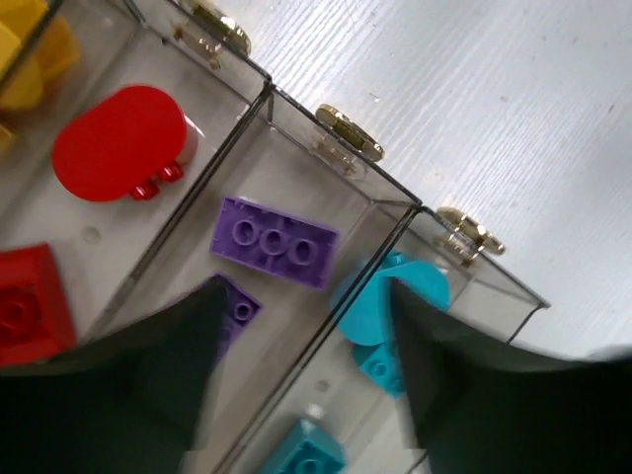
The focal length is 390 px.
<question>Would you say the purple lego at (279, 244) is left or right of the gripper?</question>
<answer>Left, judging by the image.</answer>
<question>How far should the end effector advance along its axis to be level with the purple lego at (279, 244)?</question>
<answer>4.2 centimeters ahead.</answer>
